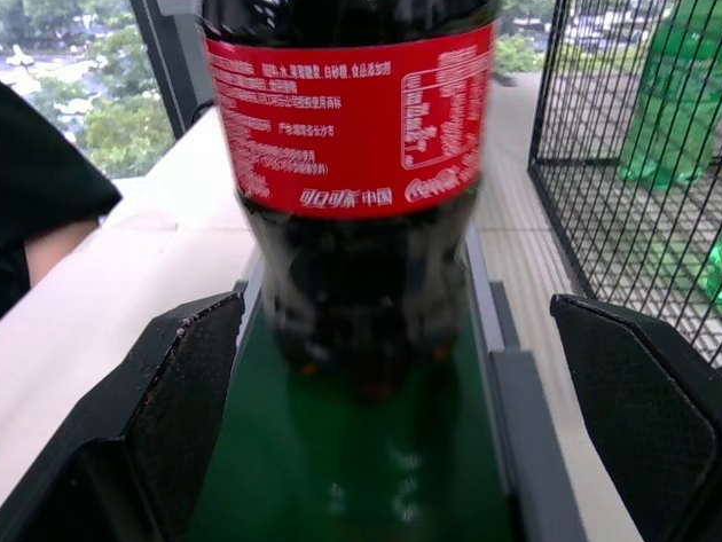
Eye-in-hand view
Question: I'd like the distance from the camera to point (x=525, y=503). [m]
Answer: around 0.107m

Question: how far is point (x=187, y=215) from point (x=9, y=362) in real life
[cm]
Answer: around 15.6cm

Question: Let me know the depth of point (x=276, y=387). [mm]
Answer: around 137mm

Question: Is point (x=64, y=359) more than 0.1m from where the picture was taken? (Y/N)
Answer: Y

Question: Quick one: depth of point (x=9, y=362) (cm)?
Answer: around 25.2cm

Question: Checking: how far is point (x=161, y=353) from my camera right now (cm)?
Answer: around 6.6cm

